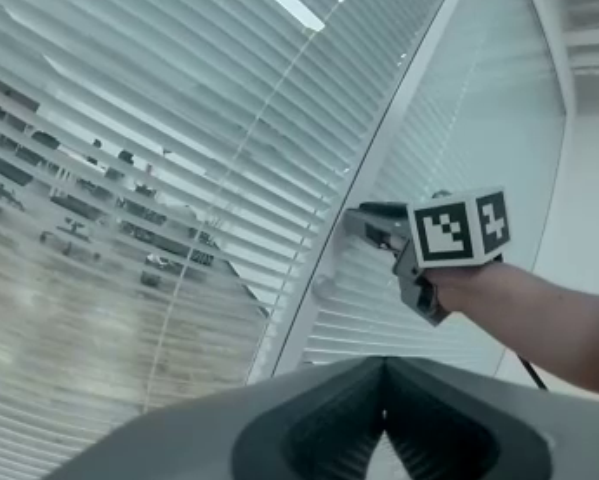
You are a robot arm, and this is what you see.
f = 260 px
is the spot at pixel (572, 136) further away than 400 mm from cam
Yep.
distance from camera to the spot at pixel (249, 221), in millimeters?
343 mm.
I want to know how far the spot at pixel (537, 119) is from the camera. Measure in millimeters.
608 mm.
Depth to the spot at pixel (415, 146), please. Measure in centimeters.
40.9 cm.
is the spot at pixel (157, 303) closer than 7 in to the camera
Nope.
